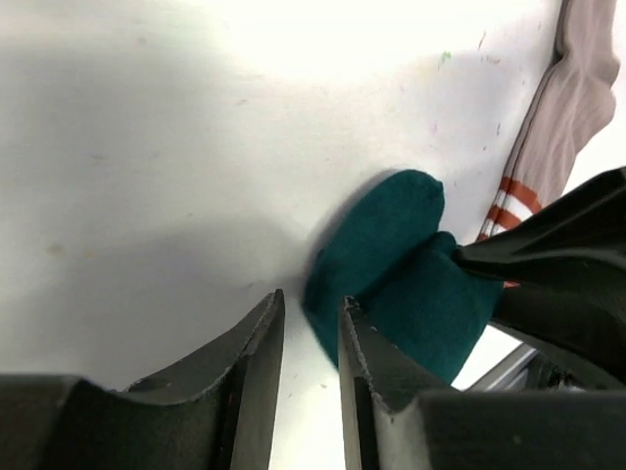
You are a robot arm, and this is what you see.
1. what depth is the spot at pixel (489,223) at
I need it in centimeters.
25.9
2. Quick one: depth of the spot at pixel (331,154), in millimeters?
164
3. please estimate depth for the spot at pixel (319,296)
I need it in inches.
6.6
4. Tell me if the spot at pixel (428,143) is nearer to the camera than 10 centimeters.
Nope.
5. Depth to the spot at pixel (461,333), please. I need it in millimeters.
177
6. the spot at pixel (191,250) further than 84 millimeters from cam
Yep.
